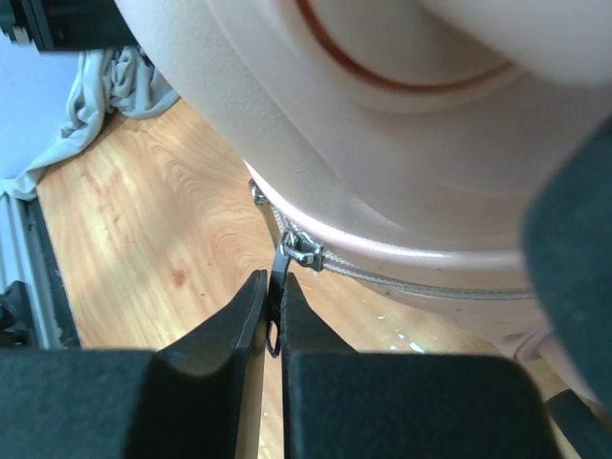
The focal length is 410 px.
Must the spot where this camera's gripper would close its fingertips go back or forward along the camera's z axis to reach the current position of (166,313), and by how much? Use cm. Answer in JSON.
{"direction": "forward", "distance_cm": 17.4}

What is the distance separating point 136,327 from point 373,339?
0.671 ft

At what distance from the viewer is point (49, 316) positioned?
0.41 metres

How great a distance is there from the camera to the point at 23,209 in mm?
544

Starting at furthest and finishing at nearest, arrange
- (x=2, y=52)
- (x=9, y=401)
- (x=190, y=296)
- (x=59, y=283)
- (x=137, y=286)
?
(x=2, y=52)
(x=59, y=283)
(x=137, y=286)
(x=190, y=296)
(x=9, y=401)

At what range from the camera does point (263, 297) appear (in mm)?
117

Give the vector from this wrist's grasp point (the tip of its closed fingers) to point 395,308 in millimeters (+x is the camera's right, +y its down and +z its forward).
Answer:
(63, 26, 87)

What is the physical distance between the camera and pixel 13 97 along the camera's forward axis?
0.53 metres

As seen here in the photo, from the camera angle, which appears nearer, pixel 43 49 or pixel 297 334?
pixel 297 334

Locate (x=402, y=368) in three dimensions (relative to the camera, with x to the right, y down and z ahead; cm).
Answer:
(0.8, 1.1, 3.3)

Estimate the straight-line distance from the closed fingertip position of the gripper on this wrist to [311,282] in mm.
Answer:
123

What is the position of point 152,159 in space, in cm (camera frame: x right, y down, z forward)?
(-16.2, -7.4, 42.6)

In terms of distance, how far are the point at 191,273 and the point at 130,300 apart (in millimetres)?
70

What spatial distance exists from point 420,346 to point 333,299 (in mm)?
60

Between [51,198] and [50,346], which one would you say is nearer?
[50,346]

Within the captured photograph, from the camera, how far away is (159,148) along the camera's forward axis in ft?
1.40

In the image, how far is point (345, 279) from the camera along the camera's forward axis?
258 millimetres

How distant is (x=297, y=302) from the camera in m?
0.11

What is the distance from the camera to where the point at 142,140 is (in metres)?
0.45

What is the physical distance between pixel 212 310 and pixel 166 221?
0.369 ft

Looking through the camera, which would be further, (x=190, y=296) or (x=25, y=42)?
(x=190, y=296)

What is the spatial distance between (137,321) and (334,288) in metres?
0.18

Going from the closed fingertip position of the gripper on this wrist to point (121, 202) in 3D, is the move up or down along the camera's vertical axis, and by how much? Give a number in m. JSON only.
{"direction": "up", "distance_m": 0.047}

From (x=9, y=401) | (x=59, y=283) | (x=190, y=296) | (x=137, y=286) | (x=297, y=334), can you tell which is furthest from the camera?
(x=59, y=283)

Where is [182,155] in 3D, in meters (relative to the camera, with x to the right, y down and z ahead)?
(-0.123, -0.073, 0.401)

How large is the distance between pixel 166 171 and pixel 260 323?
335 mm

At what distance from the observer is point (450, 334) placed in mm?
216
